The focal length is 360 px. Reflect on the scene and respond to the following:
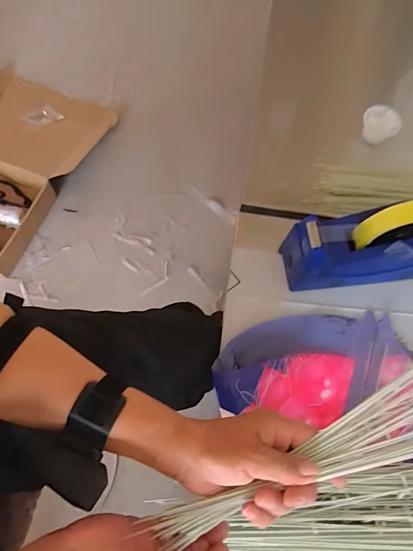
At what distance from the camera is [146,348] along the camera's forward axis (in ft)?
1.38

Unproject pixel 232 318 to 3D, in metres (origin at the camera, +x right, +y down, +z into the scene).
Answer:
(0.032, 0.056, 0.454)

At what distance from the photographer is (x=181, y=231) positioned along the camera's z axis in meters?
1.00

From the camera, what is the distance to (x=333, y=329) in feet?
1.50

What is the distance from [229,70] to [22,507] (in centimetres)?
115.2

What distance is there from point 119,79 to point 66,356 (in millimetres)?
1107

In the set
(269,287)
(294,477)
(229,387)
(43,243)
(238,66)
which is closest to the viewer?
(294,477)

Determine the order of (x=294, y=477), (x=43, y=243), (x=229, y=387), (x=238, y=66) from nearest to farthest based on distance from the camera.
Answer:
(x=294, y=477)
(x=229, y=387)
(x=43, y=243)
(x=238, y=66)

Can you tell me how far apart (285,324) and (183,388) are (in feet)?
0.49

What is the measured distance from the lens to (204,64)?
43.28 inches

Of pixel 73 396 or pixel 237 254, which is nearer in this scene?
pixel 73 396

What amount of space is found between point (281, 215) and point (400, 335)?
22.3cm

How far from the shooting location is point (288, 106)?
121.2 centimetres

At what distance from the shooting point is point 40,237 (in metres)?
0.97

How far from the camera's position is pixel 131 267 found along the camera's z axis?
973 mm

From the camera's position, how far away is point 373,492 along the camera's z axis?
1.218 feet

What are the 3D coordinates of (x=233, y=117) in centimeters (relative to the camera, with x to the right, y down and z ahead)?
(8.8, -51.1, 122.2)

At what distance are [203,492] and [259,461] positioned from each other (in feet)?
0.19

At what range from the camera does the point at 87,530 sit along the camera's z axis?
25.2cm

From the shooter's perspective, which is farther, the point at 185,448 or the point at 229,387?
the point at 229,387

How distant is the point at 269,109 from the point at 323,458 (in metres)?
1.14

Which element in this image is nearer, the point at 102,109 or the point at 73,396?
the point at 73,396

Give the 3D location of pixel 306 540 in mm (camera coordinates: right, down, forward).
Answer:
(101, 271, 351)
